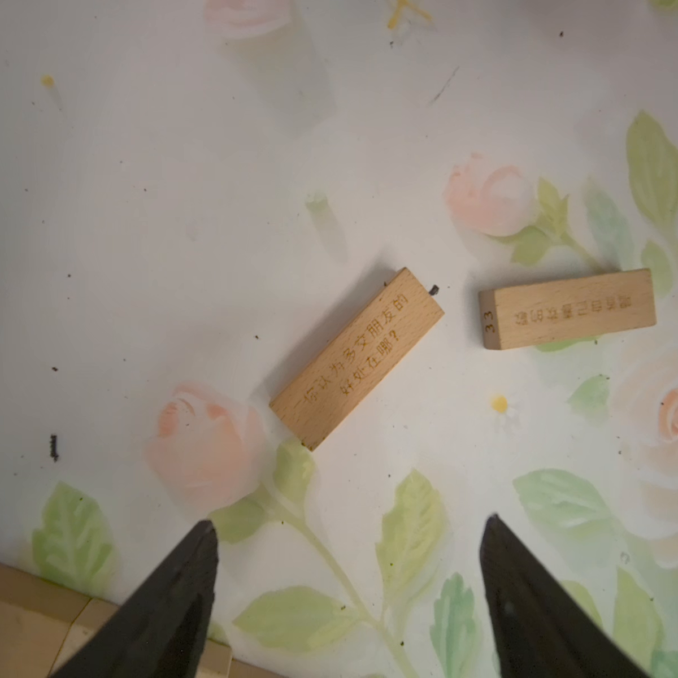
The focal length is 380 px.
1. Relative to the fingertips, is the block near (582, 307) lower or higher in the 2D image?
In the 2D image, the block near (582, 307) appears higher than the fingertips.
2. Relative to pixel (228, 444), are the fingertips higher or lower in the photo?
In the photo, the fingertips appear lower than pixel (228, 444).
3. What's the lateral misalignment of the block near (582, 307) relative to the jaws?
Estimate: 3.9 in right.
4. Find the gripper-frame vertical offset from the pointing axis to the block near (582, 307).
The gripper should go 0.8 in up.
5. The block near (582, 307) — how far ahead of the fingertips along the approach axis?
Close to 3.5 in.
